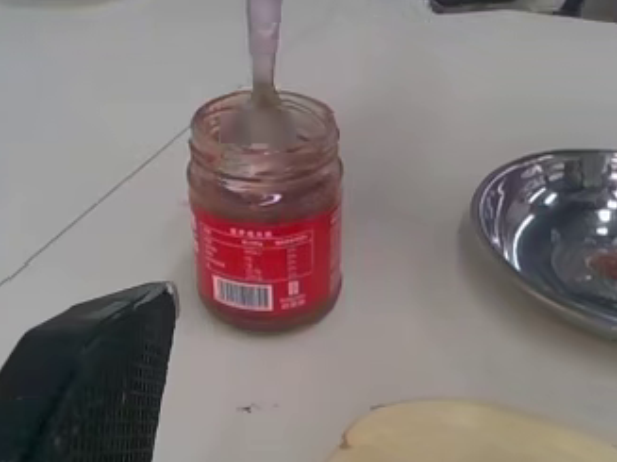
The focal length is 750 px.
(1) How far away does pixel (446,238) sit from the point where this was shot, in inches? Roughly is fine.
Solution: 13
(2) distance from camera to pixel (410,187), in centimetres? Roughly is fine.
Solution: 38
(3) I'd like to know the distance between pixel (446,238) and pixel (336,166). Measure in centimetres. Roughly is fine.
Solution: 9
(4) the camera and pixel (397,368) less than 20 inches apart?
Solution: Yes.
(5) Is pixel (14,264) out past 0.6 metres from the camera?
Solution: No.
